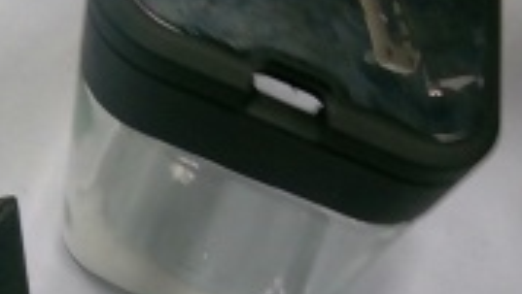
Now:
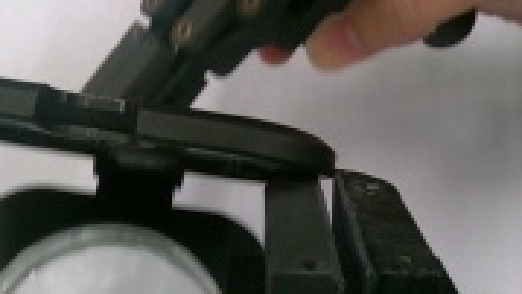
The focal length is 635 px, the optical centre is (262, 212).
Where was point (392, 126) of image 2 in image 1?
out of view
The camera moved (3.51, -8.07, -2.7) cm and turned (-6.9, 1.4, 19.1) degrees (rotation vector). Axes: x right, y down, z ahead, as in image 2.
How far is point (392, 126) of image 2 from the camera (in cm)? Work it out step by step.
Match in image 1: out of view, so can't triangulate
Depth by eye ≈ 29.2 cm
